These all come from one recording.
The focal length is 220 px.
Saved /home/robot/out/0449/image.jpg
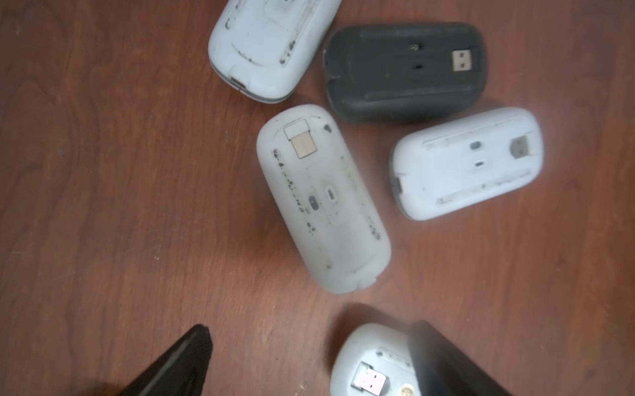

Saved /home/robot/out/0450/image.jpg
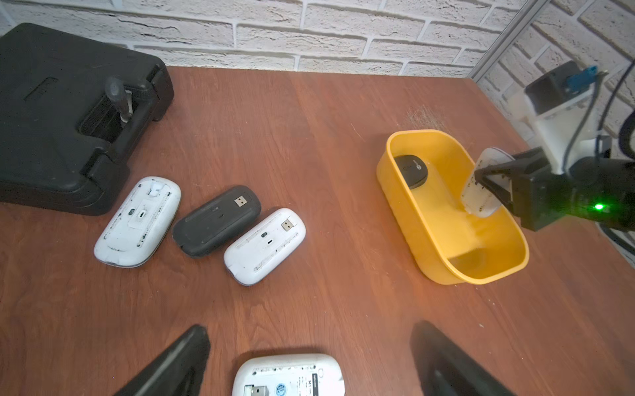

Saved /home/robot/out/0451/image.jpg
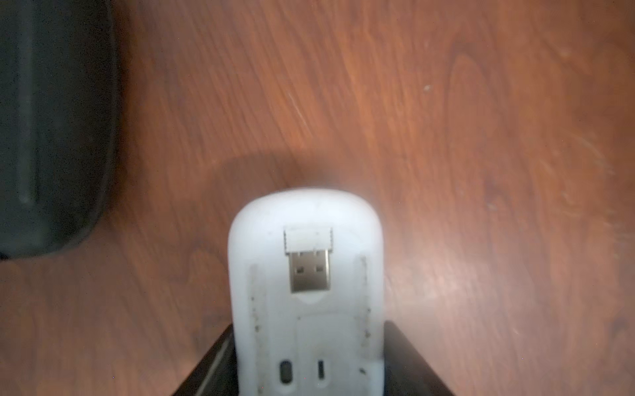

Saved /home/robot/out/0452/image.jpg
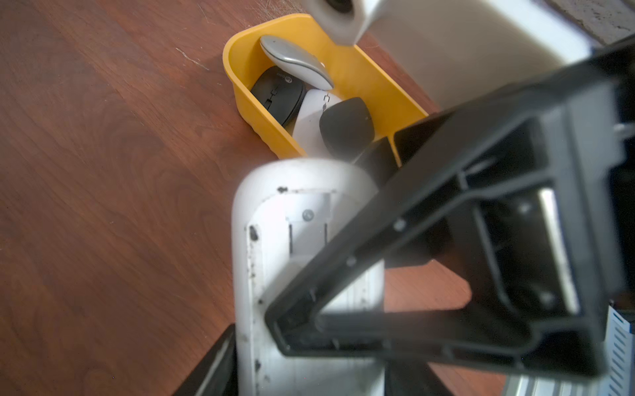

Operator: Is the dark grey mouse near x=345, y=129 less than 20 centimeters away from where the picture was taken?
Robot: no
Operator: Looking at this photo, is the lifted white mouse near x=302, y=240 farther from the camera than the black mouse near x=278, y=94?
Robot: no
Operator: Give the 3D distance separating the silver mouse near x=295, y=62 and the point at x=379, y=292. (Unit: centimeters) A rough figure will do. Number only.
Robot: 26
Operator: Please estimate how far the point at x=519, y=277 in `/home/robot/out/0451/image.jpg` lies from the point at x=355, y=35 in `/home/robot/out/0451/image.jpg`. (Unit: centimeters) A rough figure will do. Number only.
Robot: 13
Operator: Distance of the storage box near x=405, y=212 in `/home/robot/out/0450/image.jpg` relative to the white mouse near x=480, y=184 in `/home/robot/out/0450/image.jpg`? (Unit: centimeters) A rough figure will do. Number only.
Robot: 12
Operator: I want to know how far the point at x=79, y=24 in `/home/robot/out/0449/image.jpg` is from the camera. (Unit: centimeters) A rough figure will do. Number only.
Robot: 14
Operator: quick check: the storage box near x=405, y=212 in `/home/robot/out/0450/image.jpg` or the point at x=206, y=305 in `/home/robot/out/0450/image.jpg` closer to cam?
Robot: point at x=206, y=305 in `/home/robot/out/0450/image.jpg`
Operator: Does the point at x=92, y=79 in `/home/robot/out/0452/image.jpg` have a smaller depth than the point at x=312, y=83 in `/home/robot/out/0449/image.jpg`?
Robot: no
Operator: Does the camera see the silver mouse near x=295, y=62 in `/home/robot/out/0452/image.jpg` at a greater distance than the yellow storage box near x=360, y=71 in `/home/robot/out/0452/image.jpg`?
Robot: no
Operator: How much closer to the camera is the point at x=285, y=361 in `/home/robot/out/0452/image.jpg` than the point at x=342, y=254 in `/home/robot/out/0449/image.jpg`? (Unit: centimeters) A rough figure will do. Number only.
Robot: 6
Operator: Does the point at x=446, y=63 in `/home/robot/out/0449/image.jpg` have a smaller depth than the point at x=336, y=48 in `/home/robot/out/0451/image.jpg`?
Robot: no
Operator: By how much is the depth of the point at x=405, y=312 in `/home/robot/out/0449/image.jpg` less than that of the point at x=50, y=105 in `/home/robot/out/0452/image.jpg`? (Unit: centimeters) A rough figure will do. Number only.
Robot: 7
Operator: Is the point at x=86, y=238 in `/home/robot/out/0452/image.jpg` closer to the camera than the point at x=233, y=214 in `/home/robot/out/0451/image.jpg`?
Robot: no
